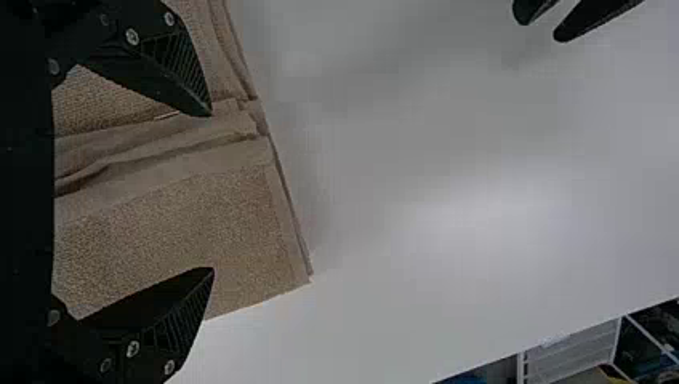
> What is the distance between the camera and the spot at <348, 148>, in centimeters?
It's roughly 28.1 cm from the lens.
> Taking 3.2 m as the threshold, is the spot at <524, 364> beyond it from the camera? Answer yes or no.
No.
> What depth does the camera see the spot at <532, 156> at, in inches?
Its depth is about 12.6 in.
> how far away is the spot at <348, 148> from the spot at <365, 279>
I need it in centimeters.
Around 13.6 cm, point to point.
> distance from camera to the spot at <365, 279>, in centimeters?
I'd estimate 34.1 cm.
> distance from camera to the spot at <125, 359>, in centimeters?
Estimated at 12.1 cm.
